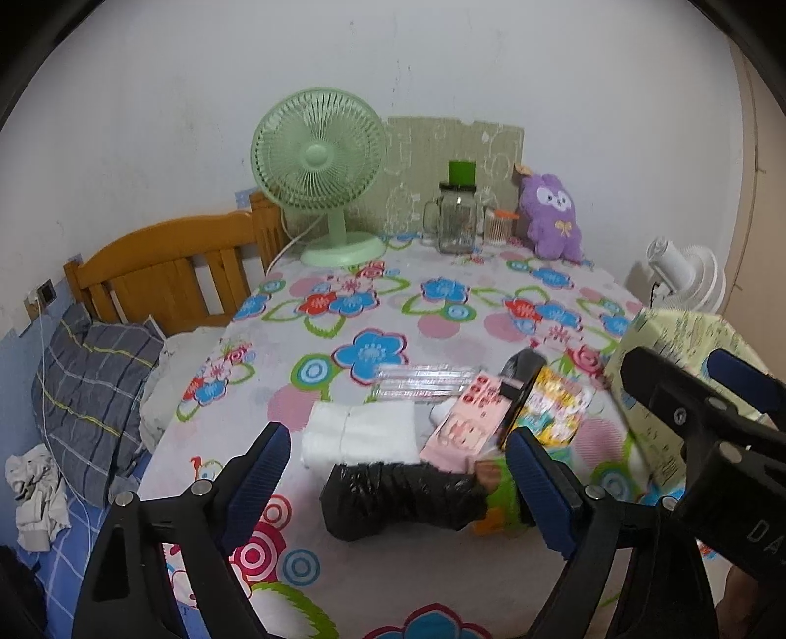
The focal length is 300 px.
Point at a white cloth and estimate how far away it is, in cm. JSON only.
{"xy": [378, 431], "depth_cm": 21.9}
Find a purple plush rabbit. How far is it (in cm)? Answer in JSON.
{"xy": [555, 234], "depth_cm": 53.6}
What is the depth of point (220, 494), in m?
0.066
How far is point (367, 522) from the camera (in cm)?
16.2
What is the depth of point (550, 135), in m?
0.521
